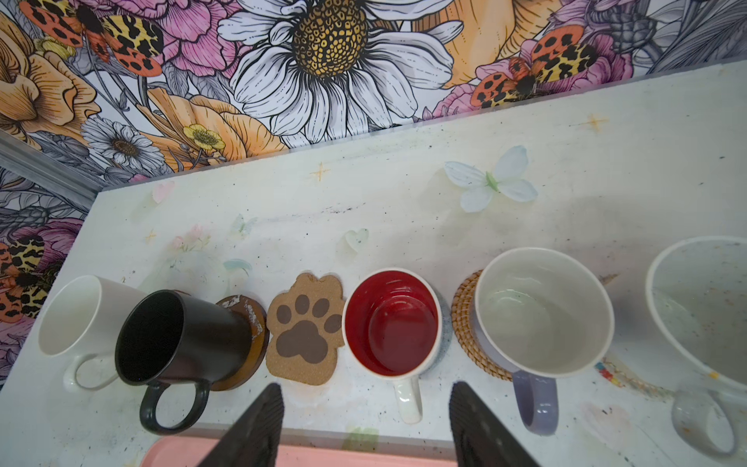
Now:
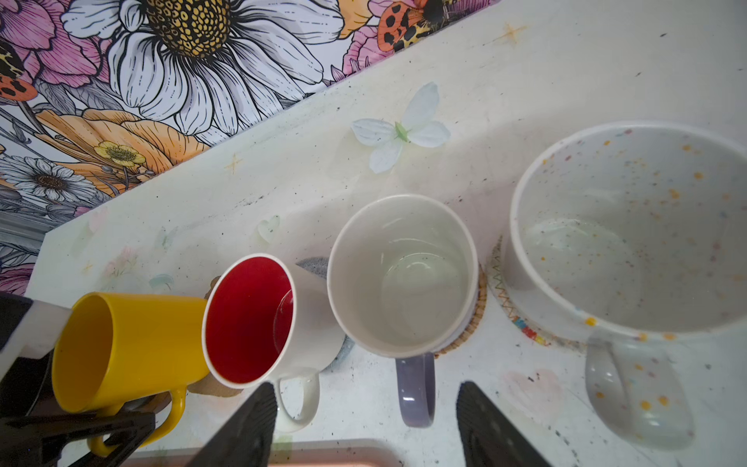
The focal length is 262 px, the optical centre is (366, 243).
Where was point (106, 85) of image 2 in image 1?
[226, 80]
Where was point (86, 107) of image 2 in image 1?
[198, 94]
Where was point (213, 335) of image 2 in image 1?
[349, 330]
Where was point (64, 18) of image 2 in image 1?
[222, 22]
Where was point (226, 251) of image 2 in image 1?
[310, 251]
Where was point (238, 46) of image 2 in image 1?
[356, 76]
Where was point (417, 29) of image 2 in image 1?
[506, 95]
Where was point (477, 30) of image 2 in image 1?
[563, 111]
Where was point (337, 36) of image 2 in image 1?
[441, 86]
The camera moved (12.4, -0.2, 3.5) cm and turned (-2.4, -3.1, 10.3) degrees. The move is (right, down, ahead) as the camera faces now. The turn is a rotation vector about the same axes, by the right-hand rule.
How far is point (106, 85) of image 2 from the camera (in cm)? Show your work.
Same point in image 1: (226, 80)
Lens distortion: small, but non-square pixels can throw off triangulation
Depth by eye ≈ 34.3 cm
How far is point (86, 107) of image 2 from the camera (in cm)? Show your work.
Same point in image 1: (198, 94)
Lens distortion: small, but non-square pixels can throw off triangulation
Depth by eye ≈ 36.4 cm
